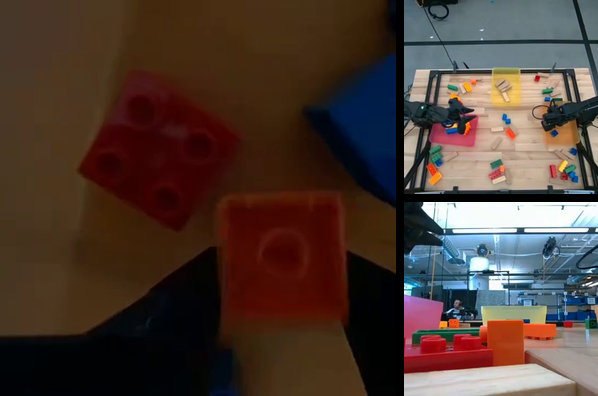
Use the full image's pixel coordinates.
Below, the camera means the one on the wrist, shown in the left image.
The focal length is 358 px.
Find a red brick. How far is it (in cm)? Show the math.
Position in the image: (157, 148)
Opposite edges: (128, 202), (191, 100)
Size in the image = √((191 − 128)² + (202 − 100)²) = 120 px
True size ≈ 3.2 cm
Distance = focal length × true size / size in the image = 358 × 3.2 / 120 = 9.5 cm
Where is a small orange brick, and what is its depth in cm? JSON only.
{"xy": [281, 255], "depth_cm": 7.9}
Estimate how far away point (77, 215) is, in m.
0.12
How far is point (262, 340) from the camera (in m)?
0.13
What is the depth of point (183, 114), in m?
0.09
